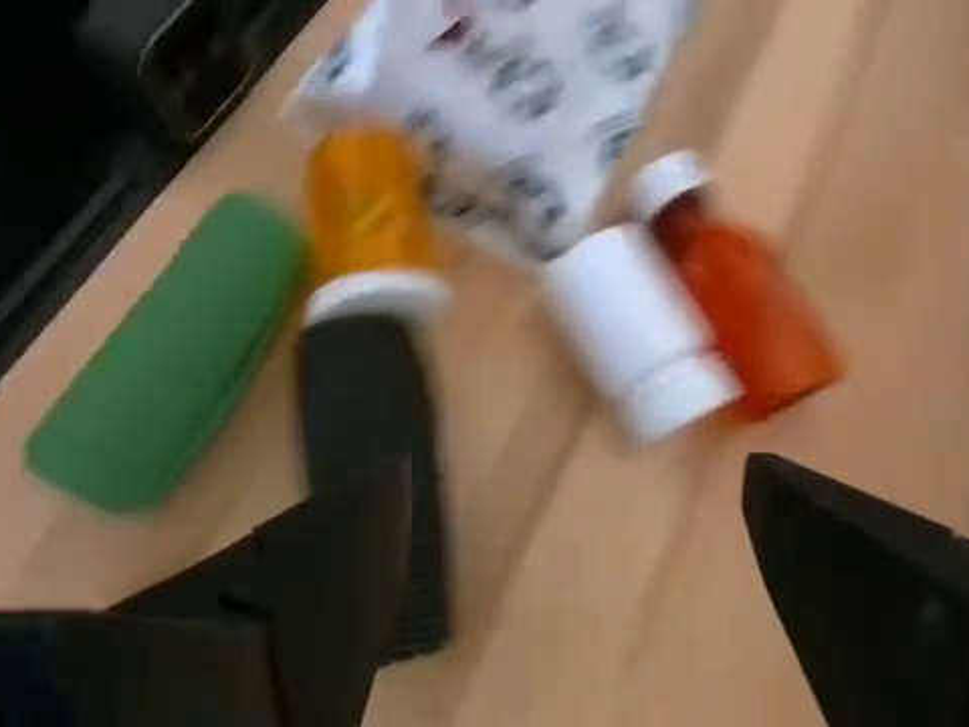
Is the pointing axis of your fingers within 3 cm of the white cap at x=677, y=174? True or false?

false

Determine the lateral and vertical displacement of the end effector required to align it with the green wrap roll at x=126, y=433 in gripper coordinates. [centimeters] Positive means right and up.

(-12.2, -2.8)

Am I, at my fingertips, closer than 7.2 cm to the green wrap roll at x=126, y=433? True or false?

false

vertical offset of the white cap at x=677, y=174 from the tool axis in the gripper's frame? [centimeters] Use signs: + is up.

3.7

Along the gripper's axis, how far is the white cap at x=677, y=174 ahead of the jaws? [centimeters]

15.8

